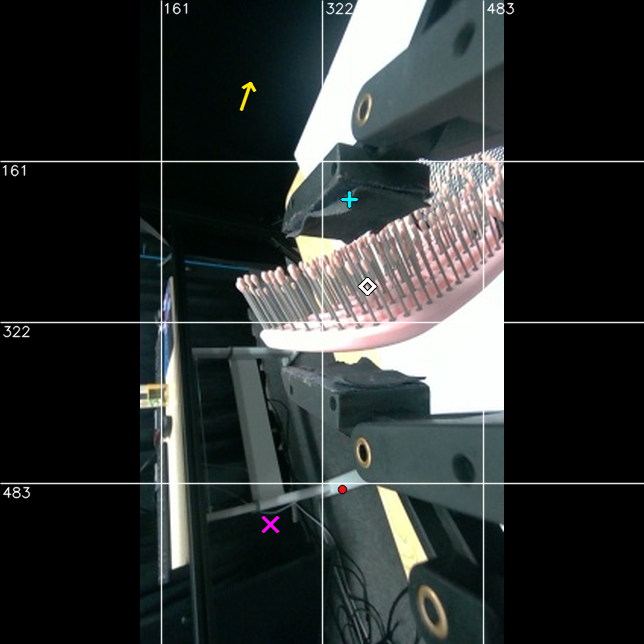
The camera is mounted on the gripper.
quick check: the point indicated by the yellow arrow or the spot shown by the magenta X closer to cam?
The point indicated by the yellow arrow.
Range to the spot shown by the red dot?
147.7 cm.
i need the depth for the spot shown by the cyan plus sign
8.5 cm.
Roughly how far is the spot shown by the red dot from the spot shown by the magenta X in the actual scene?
45.4 cm.
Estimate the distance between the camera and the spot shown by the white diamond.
8.9 cm.
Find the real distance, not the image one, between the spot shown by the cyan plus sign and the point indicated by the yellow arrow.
125.5 cm.
